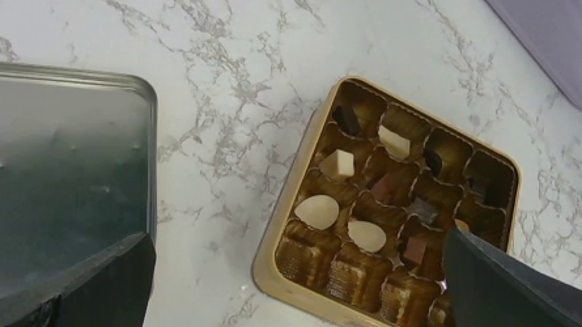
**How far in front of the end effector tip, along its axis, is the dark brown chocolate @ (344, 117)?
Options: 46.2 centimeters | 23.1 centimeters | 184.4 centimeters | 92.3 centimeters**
23.1 centimeters

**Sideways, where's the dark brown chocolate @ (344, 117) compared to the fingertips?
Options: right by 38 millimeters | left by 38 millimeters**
right by 38 millimeters

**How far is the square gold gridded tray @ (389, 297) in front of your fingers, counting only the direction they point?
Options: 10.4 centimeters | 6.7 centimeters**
10.4 centimeters

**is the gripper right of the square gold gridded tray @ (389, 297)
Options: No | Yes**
No

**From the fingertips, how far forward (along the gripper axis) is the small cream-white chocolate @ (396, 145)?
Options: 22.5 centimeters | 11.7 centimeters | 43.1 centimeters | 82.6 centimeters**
22.5 centimeters

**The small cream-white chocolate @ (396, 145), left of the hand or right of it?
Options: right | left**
right

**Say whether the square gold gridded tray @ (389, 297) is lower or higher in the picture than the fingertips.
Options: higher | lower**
lower

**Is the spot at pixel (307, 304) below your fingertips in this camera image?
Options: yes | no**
yes

